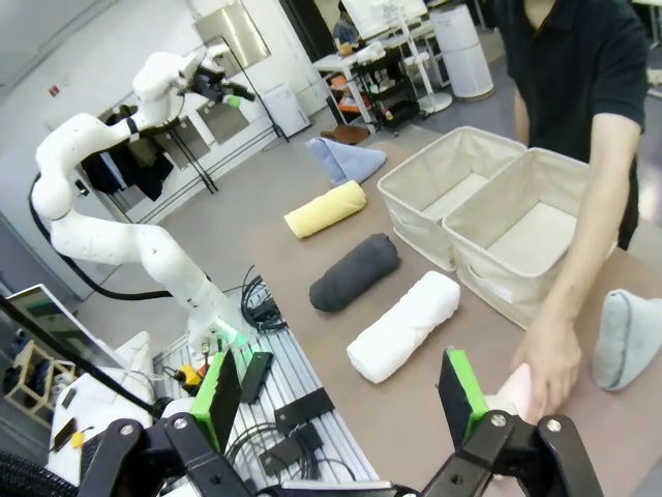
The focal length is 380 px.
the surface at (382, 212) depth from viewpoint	962 mm
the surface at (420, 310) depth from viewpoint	616 mm
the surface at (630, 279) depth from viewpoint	523 mm
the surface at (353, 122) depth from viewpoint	3587 mm
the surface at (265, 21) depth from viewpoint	3527 mm
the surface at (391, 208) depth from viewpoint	798 mm
